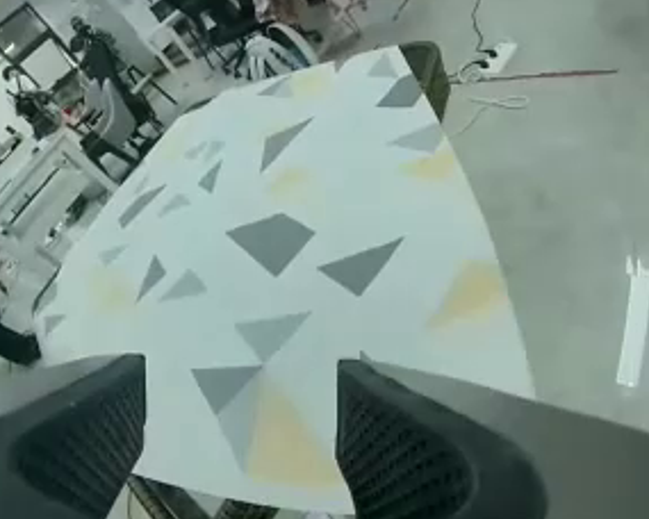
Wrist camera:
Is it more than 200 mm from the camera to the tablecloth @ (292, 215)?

Yes.

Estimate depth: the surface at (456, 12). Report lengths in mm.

About 1766 mm.

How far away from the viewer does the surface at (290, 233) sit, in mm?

About 361 mm.

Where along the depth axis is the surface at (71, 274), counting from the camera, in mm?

About 548 mm.

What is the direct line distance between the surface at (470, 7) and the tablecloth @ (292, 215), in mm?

About 2173 mm.

